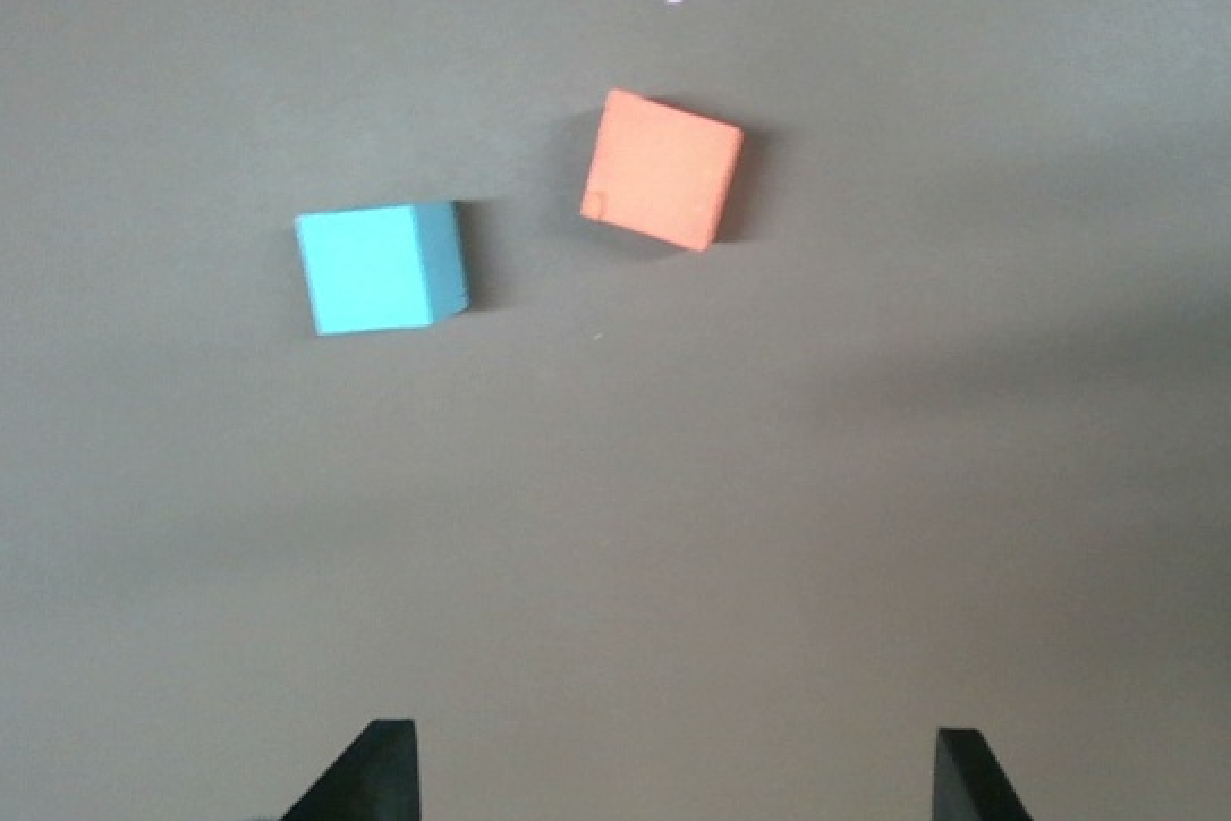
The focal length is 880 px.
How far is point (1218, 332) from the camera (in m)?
0.49
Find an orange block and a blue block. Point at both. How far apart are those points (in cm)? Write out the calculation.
Orange block: at (663, 168), depth: about 41.6 cm
Blue block: at (386, 266), depth: about 43.1 cm
Difference in the image plane: about 14.4 cm
Depth difference = 43.1 - 41.6 = 1.5 cm
Distance = sqrt(difference in the image plane^2 + depth difference^2) = sqrt(14.4^2 + 1.5^2) = 14.5 cm
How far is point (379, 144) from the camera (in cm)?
47.4
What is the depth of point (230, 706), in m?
0.58
